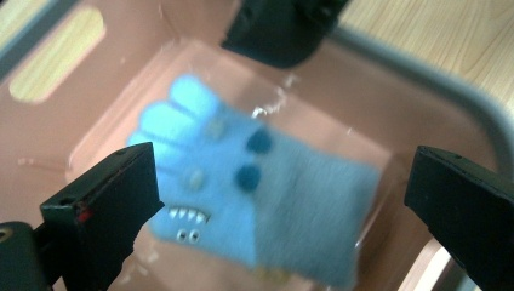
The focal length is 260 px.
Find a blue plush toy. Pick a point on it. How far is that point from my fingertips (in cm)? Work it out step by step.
Where the fingertips would meet: pixel (279, 163), depth: about 11.4 cm
Blue plush toy: pixel (229, 194), depth: about 20.1 cm
Ahead = object depth - fingertip depth = 20.1 - 11.4 = 8.7 cm
Right of the fingertips: about -3.0 cm
Down from the fingertips: about 3.0 cm
Distance = sqrt(ahead^2 + right^2 + down^2) = sqrt(8.7^2 + (-3.0)^2 + 3.0^2) = 9.7 cm
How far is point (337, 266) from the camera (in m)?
0.177
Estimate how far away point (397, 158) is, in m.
0.185
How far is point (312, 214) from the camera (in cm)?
18.9
